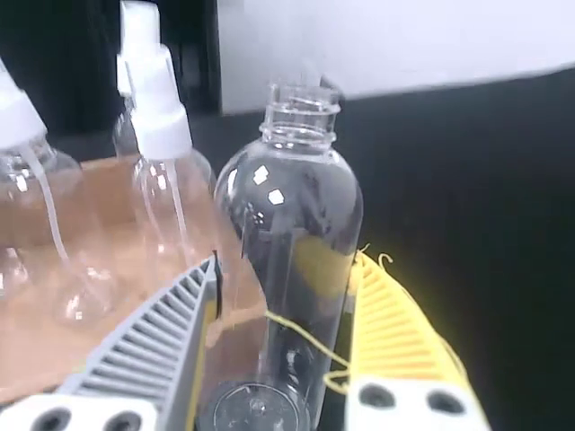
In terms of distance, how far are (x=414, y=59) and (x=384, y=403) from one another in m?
1.05

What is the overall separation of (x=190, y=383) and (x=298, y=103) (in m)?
0.07

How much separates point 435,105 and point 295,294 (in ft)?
1.74

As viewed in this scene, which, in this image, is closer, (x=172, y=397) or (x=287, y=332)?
(x=172, y=397)

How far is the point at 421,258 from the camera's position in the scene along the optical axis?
1.023 ft

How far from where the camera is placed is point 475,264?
30.8 cm

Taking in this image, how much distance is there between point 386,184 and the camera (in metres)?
0.40

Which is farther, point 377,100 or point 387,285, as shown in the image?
point 377,100

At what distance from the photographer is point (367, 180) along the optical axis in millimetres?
401

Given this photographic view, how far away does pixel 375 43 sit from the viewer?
109.6 centimetres

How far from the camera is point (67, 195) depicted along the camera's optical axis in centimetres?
21.1

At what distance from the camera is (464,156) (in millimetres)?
448

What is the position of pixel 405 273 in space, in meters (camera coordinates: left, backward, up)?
(-0.094, -0.298, -0.046)

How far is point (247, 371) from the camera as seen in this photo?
0.402ft

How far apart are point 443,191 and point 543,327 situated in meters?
0.16

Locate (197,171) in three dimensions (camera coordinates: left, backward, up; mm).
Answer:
(41, -212, 20)

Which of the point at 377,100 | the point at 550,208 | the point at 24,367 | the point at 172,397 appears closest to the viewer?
the point at 172,397
